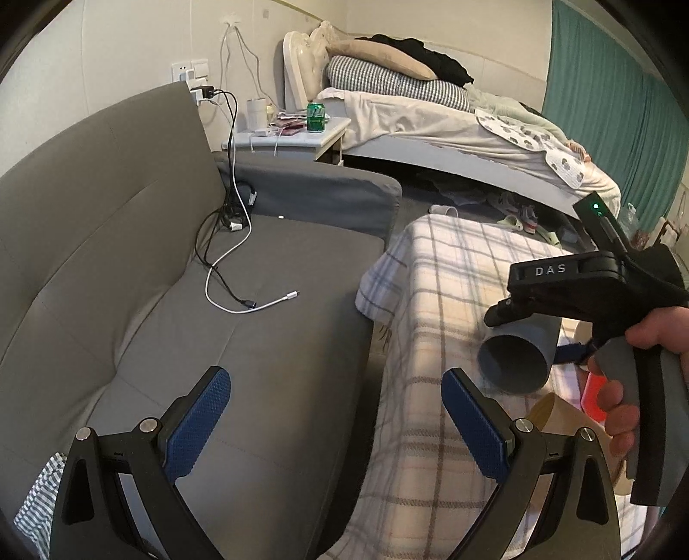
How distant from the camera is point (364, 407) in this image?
43.1 centimetres

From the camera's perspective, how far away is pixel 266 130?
854 millimetres

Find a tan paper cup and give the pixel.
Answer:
(556, 415)

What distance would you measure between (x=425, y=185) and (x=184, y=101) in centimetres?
155.8

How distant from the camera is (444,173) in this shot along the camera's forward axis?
1.554 meters

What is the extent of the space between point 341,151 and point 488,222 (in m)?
0.929

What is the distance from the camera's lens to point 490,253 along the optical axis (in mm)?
335

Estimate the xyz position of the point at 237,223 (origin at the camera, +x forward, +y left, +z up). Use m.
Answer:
(0.684, 0.268, 0.200)

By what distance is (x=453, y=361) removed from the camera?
0.730 feet

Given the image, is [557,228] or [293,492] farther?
[557,228]

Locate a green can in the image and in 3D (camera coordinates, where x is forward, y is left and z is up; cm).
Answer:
(315, 116), at (79.1, 6.5, 64.0)

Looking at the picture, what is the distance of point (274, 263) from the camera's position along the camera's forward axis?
1.960ft

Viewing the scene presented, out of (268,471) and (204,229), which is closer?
(268,471)

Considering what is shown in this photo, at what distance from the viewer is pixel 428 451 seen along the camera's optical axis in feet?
0.555

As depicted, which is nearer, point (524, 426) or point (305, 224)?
point (524, 426)

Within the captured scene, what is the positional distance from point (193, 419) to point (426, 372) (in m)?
0.193

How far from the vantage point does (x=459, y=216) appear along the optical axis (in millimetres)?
1354

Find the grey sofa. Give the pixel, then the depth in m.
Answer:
(215, 301), 0.520 m

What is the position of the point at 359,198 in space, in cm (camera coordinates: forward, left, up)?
(64.8, -6.6, 25.0)

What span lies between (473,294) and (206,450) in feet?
1.446
